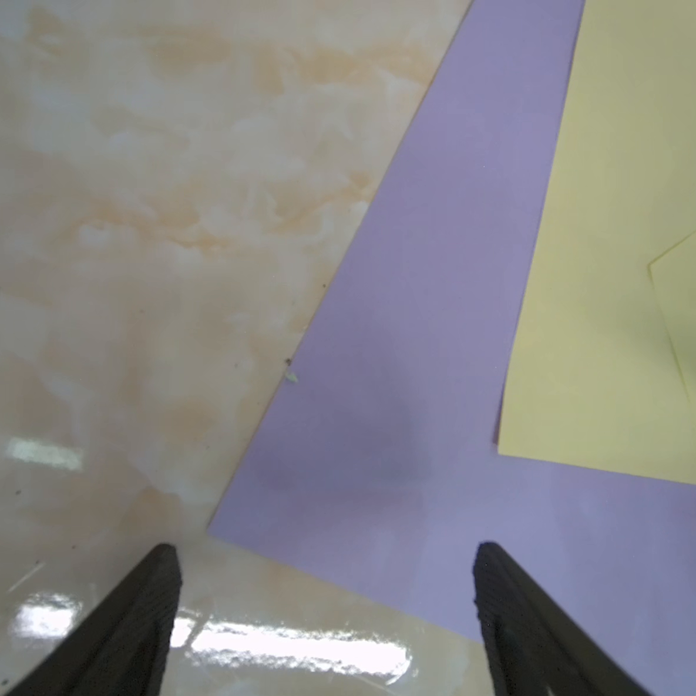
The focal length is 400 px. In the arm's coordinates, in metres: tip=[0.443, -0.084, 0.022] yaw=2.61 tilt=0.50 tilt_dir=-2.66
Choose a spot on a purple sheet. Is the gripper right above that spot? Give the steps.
Purple sheet: pixel (371, 490)
Going straight down, the gripper lands at: (318, 541)
Offset right in the picture ~ 0.015 m
Offset up in the picture ~ 0.011 m
Picture right, in the arm's axes = (cos(yaw), sin(yaw)) = (cos(2.61), sin(2.61)) = (-0.862, 0.507)
Picture up, in the arm's axes = (-sin(yaw), cos(yaw)) = (-0.507, -0.862)
Move = offset right * picture right + offset up * picture up = 0.015 * (-0.862, 0.507) + 0.011 * (-0.507, -0.862) = (-0.019, -0.002) m
New position = tip + move = (0.443, -0.084) + (-0.019, -0.002) = (0.424, -0.086) m
Distance to move = sqrt((-0.019)**2 + (-0.002)**2) = 0.019 m
Lined up (within 0.02 m)? 0.019 < 0.02, so yes
